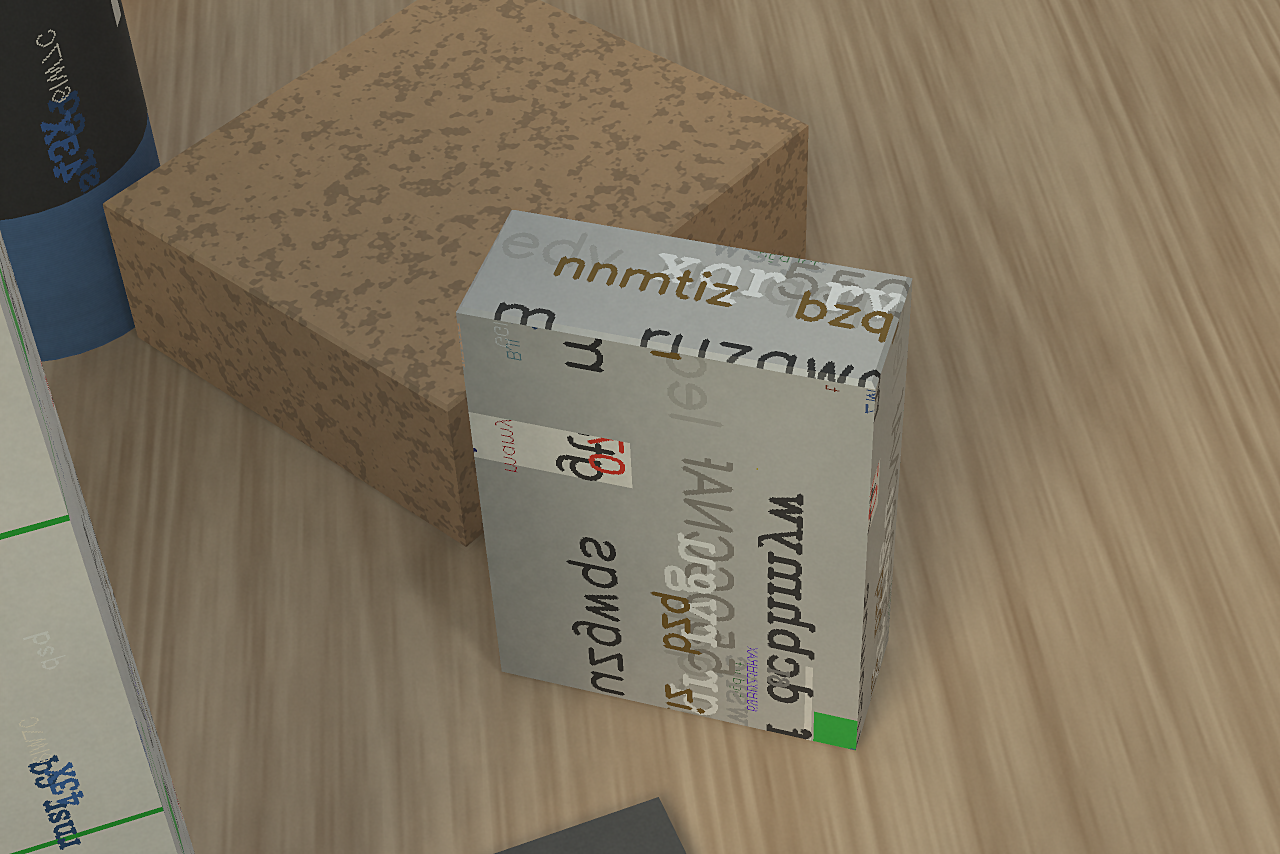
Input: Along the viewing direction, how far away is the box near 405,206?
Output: 0.455 metres.
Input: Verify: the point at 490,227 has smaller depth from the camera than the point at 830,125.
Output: Yes.
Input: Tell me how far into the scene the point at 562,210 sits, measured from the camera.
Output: 0.452 metres.
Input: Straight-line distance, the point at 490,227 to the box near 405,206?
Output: 0.019 metres.
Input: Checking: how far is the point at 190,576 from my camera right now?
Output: 0.437 metres.
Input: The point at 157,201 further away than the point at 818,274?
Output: Yes.
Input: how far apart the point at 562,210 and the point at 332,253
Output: 0.048 metres.
